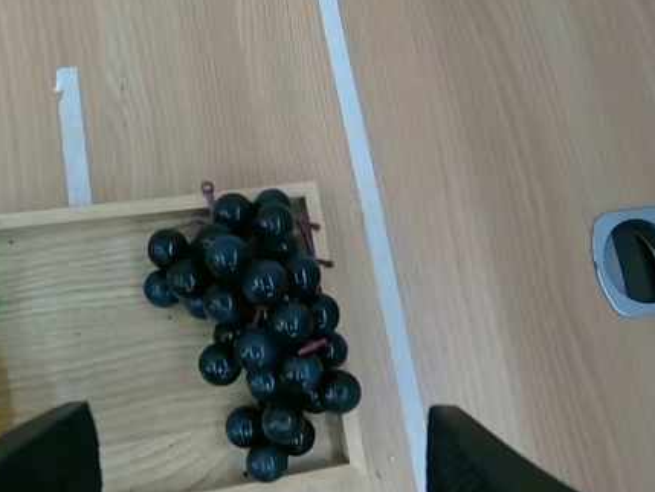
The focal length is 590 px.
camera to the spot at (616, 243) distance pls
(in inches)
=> 14.8 inches
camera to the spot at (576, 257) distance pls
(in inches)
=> 14.6 inches
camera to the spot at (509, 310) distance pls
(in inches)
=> 14.0 inches
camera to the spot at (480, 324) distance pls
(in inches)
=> 13.8 inches
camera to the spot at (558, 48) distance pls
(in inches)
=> 15.9 inches
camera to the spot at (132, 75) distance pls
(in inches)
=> 13.9 inches
